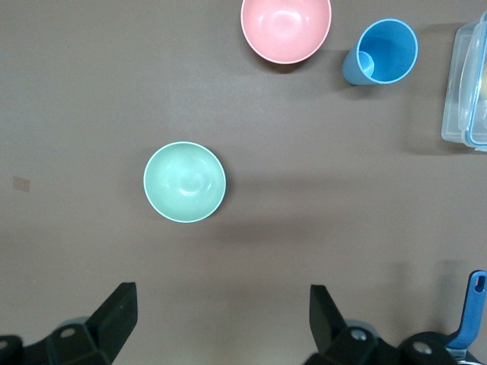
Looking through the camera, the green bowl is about 0.530 metres away.
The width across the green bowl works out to 0.135 metres.
